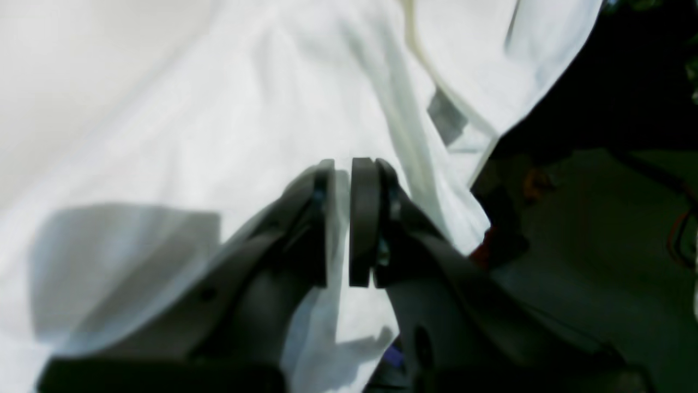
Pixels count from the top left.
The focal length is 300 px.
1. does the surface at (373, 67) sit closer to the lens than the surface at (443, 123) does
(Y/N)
Y
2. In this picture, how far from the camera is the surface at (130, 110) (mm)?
approximately 102 millimetres
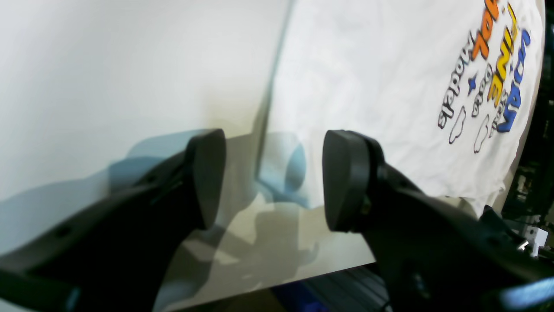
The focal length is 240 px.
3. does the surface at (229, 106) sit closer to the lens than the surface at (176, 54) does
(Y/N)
N
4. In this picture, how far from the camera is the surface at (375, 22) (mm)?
approximately 166 millimetres
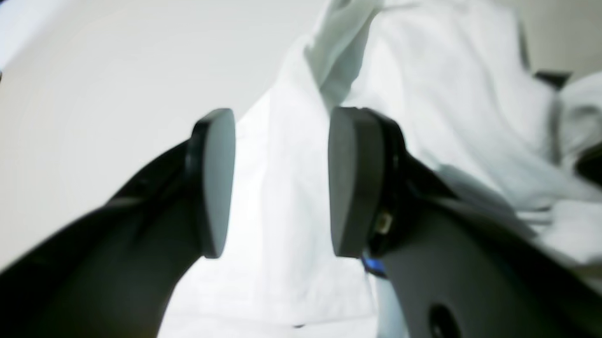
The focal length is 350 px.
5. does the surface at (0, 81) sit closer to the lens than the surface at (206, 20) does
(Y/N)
N
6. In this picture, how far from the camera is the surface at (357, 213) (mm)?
approximately 86 millimetres
